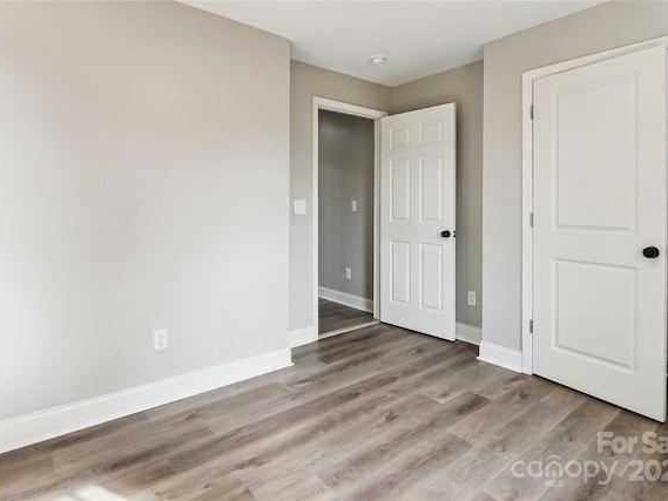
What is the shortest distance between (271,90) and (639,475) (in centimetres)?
293

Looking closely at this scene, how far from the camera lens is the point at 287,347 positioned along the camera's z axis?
2.98 m

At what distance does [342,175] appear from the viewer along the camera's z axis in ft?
15.5

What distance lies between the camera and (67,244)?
2.06 metres

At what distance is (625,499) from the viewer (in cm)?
156

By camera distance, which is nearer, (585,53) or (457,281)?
(585,53)

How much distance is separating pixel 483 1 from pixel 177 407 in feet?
9.75

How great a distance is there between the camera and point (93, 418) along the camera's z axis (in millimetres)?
2163

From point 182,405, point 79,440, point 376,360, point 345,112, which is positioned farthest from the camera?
point 345,112

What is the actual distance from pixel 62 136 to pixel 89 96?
0.25m

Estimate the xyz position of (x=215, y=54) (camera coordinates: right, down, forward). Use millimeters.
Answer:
(-739, -1225, 2521)

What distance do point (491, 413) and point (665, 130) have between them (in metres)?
1.77

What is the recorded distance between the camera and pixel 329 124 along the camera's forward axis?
4.80 metres

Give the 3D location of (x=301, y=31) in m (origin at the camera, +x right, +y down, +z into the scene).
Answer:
(-0.22, -1.49, 2.73)

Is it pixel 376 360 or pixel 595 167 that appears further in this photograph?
pixel 376 360

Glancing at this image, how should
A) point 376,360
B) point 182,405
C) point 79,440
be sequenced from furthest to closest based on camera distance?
1. point 376,360
2. point 182,405
3. point 79,440

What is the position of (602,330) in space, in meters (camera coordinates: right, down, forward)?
(1.60, 0.47, 2.34)

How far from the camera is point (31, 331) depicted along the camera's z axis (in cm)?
199

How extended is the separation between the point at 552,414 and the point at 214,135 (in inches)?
102

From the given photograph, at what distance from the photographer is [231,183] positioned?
2633mm

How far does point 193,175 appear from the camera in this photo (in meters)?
2.46

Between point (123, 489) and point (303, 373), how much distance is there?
1336mm
